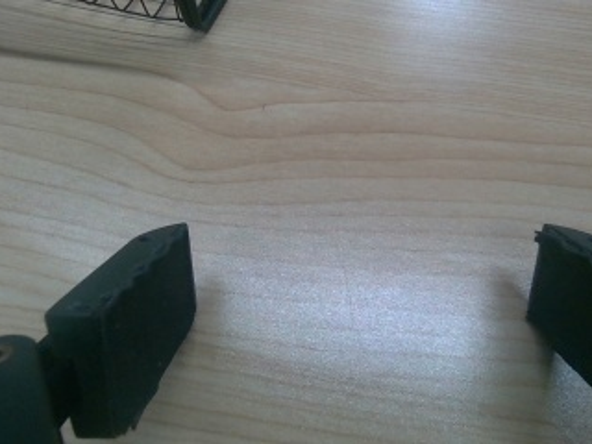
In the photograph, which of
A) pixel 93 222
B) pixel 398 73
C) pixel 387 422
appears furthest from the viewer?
pixel 398 73

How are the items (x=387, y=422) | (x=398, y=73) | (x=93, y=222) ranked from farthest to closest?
(x=398, y=73) > (x=93, y=222) > (x=387, y=422)

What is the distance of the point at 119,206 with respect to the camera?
0.400 ft

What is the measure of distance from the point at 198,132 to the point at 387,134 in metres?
0.061

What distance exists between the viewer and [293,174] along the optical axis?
12.4 centimetres

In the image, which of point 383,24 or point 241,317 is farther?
point 383,24

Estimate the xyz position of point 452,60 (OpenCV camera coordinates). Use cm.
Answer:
(5.7, -5.9, 14.2)

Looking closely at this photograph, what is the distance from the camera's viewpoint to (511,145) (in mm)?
123

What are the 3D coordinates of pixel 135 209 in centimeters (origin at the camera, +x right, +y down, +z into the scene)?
(-4.6, -0.4, 12.1)

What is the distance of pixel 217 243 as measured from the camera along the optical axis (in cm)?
11.4

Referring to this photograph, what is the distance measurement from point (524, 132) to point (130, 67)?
13.9 centimetres

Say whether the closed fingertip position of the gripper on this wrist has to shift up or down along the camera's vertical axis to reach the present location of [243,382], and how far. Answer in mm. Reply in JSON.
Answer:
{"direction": "down", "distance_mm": 32}

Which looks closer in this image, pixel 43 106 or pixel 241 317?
pixel 241 317

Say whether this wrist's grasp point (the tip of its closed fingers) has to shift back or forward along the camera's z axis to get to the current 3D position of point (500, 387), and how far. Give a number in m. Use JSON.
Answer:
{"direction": "back", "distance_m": 0.019}

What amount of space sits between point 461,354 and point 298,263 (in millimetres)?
47

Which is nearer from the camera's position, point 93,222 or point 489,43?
point 93,222

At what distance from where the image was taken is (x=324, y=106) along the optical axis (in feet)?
0.444

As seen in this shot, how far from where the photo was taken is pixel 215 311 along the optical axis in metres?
0.106

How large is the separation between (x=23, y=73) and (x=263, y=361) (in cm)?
13.6

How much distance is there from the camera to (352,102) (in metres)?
0.135

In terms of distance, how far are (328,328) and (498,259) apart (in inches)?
1.99

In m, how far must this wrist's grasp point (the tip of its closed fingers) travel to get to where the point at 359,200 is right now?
0.014

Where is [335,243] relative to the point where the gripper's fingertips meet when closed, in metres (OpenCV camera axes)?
(-0.006, 0.000, 0.001)

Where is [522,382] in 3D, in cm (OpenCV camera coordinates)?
(5.4, 3.9, 9.2)

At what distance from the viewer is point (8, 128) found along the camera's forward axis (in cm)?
13.9

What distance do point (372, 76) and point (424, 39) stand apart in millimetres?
28

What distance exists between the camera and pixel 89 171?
12.8cm
